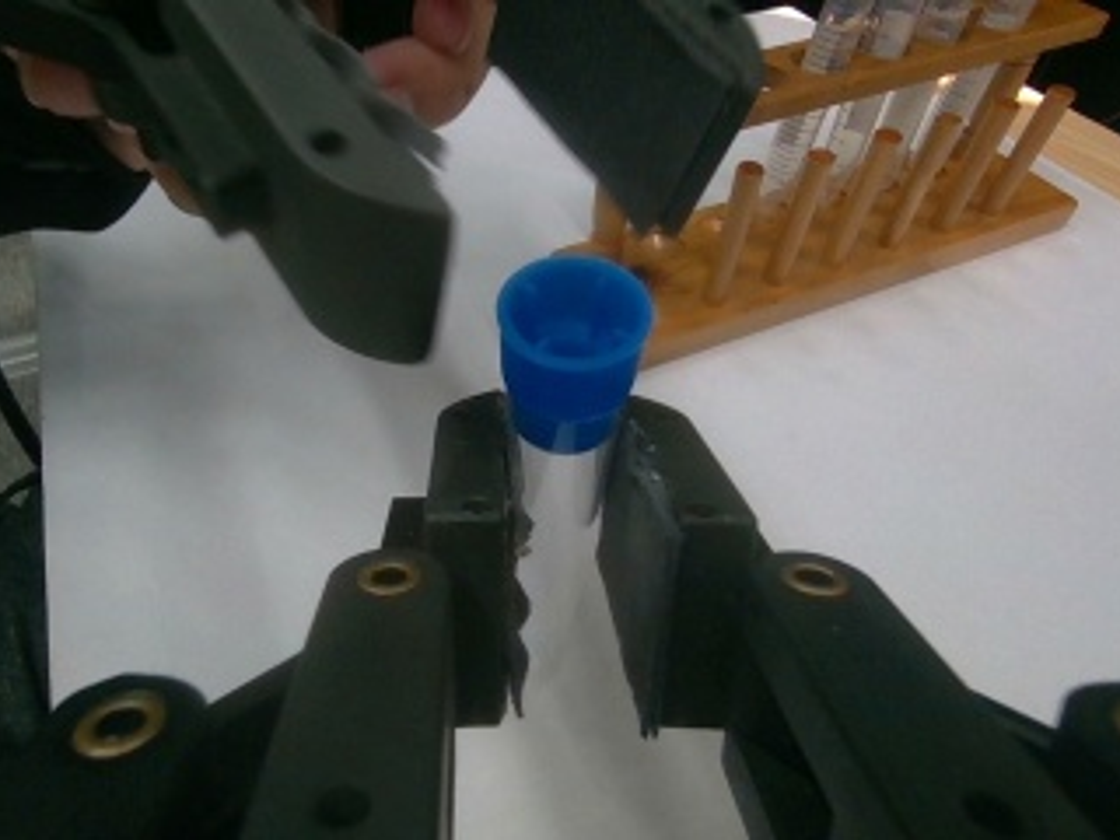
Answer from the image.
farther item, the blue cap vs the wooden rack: wooden rack
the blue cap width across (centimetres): 1.3
